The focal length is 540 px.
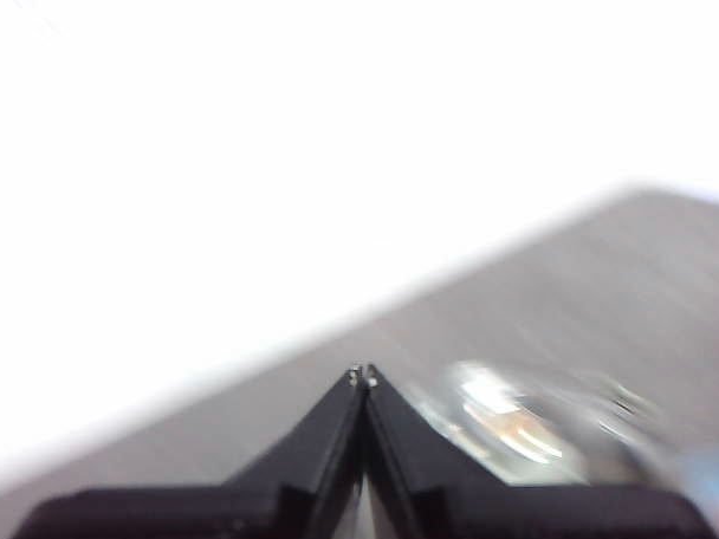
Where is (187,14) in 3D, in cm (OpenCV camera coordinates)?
(-21.2, -31.5, 67.0)

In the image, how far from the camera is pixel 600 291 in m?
0.85

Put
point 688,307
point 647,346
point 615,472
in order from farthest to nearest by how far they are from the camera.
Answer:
1. point 688,307
2. point 647,346
3. point 615,472

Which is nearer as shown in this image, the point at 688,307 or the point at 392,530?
the point at 392,530

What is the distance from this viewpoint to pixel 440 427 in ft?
1.58

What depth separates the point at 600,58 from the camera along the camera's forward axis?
101.0cm

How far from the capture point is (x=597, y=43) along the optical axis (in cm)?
99.5

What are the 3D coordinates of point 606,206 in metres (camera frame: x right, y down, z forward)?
(0.506, -0.130, 1.106)

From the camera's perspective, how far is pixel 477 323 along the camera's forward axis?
0.84m

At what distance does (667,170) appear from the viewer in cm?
121.9

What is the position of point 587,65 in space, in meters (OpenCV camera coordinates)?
(0.422, -0.379, 1.002)

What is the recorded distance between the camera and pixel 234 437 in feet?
2.38

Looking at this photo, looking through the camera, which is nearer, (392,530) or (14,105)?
(392,530)

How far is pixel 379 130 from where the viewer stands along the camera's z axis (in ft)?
2.79

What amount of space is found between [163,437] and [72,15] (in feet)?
1.81

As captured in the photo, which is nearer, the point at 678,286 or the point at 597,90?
the point at 678,286

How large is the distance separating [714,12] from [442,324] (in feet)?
2.99

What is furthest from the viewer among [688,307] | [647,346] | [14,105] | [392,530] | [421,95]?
[421,95]

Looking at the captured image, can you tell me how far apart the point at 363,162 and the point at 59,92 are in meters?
0.42

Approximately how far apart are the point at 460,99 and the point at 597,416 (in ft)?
1.96

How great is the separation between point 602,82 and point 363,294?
0.62 meters

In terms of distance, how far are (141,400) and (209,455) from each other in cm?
17.4

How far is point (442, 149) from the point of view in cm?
91.9
